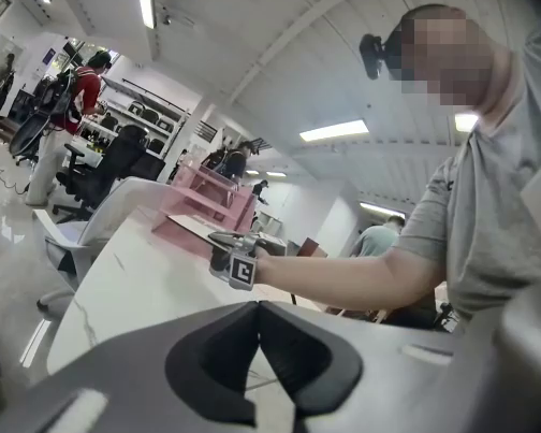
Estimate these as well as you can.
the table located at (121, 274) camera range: 0.2 m
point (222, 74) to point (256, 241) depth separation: 2.0 m
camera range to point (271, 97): 2.5 m
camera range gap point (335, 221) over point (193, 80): 1.7 m
